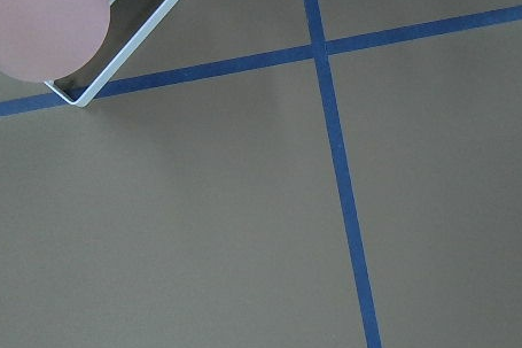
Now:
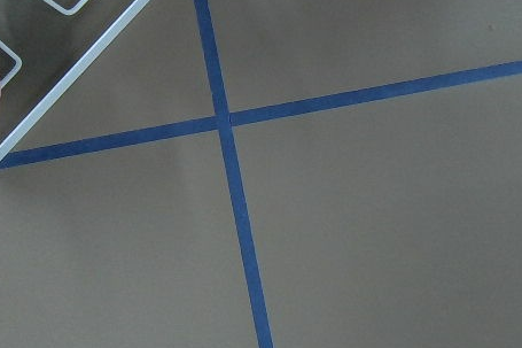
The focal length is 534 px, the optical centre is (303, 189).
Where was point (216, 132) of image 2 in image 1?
[312, 61]
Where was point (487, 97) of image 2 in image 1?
out of view
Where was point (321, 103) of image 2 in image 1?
[420, 31]
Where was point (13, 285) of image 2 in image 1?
[115, 211]
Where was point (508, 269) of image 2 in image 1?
out of view
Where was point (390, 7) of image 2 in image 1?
out of view
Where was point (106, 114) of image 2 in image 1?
[202, 42]
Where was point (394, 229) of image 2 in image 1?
[492, 161]
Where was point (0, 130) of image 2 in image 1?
[100, 58]
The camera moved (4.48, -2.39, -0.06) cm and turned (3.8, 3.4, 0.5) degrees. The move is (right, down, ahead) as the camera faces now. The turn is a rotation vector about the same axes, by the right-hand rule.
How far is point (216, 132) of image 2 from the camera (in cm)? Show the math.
In image 1: (312, 61)
Lens distortion: small
Corrected for the turn = (312, 61) rotated by (-3.8, -3.4, -0.5) degrees = (279, 98)
Disparity in x = 279 − 216 = 63 px
Pixels from centre = 279 − 303 = -24 px
Depth = (focal length × move right − pixels from centre × move ahead) ÷ disparity = (534 × 4.48 − (-24) × (-0.06)) ÷ 63 = (2392.32 − 1.44) ÷ 63 = 2390.88 ÷ 63 = 38.0 cm
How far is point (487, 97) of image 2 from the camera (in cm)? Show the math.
In image 1: out of view, so can't triangulate
Depth ≈ 38.9 cm
